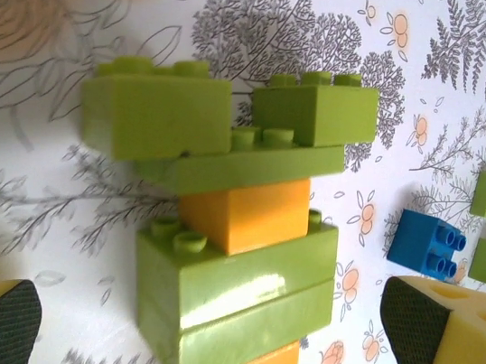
> A rope from the camera is just long enough to reach the blue brick at <425, 244>. Would it reach the light green lego brick at <146, 111> too?
yes
> If someone pokes the left side of the light green lego brick at <146, 111> from the camera's perspective, does it slide farther or closer with respect to the blue brick at <425, 244>?
closer
> Which way does the light green lego brick at <146, 111> slide in the picture if it's pulled away from the blue brick at <425, 244>, left or right?
left
> With scissors working down from the picture's top, which of the blue brick at <425, 244> or the light green lego brick at <146, 111> do they reach first?
the light green lego brick
